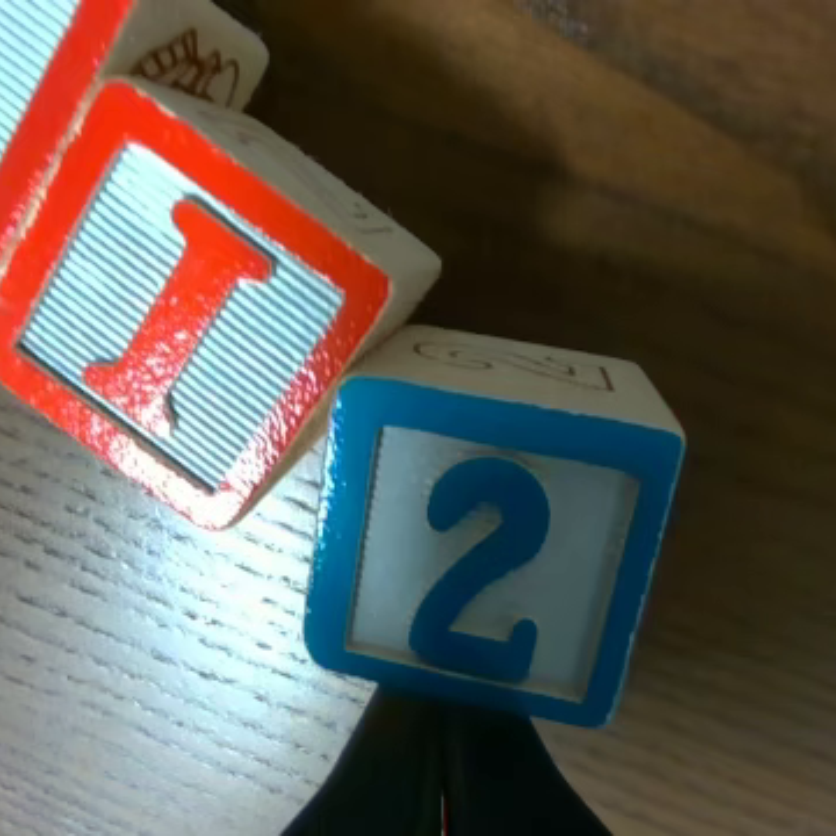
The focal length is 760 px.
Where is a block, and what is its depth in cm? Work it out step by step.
Position in the image: (509, 449)
Edge pixels: (324, 489), (655, 553)
Apparent size = sqrt((655 - 324)**2 + (553 - 489)**2) = 337 px
Real size ~ 2.9 cm
Distance = focal length * real size / apparent size = 760 * 2.9 / 337 = 6.5 cm
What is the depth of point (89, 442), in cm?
7.1
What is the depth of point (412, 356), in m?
0.072
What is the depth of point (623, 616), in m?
0.066
